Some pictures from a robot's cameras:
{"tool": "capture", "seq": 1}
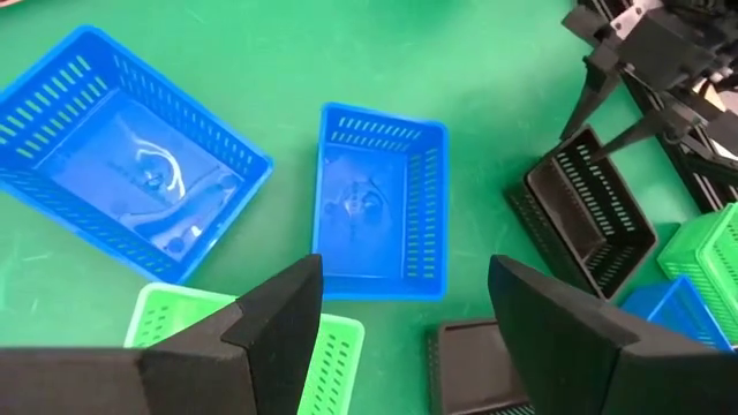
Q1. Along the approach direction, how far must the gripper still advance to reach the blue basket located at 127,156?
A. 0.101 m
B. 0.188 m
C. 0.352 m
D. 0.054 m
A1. B

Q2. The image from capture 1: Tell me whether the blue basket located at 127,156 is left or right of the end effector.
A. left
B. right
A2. A

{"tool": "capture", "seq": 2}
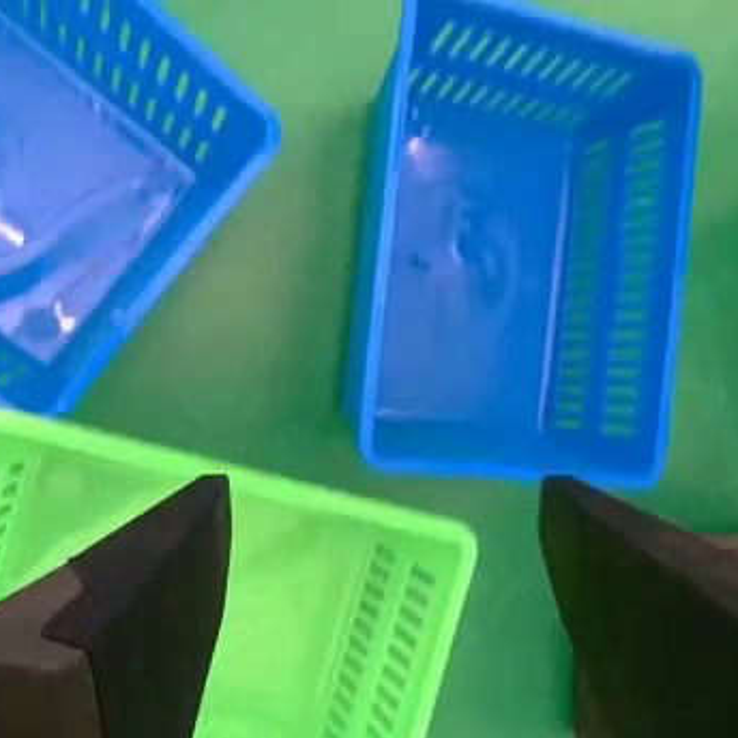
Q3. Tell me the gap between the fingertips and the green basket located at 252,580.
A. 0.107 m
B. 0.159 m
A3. B

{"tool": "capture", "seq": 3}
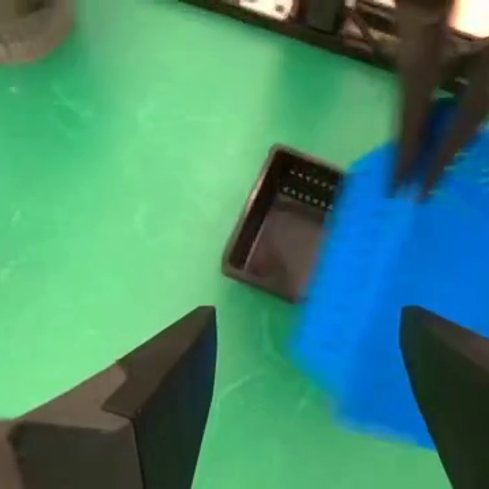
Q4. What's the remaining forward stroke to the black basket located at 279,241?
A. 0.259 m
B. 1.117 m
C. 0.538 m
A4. A

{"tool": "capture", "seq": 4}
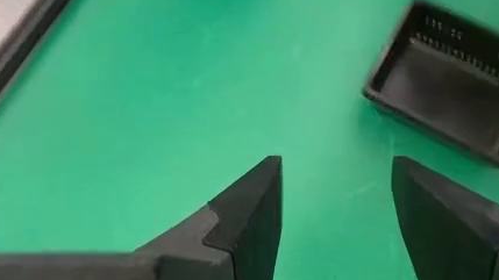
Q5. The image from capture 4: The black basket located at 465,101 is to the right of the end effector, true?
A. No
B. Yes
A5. B

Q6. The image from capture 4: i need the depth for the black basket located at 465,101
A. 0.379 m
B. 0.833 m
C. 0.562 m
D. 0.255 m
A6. A

